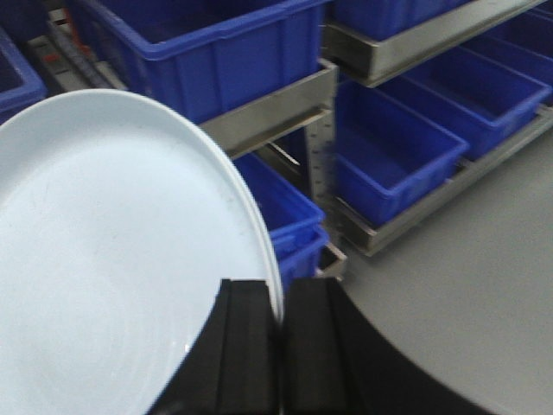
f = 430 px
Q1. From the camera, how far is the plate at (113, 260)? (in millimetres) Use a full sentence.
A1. The plate at (113, 260) has a depth from the camera of 209 mm.

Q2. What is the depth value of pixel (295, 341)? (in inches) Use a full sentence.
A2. Pixel (295, 341) is at a depth of 3.6 in.

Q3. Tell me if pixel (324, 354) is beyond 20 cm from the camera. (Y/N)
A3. N

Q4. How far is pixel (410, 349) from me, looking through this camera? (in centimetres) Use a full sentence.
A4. The distance from the camera to pixel (410, 349) is 109.4 cm.

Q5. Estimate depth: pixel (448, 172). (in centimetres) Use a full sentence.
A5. Looking through the camera, pixel (448, 172) is about 134.4 cm away.

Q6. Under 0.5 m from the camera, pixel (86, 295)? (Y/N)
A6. Y

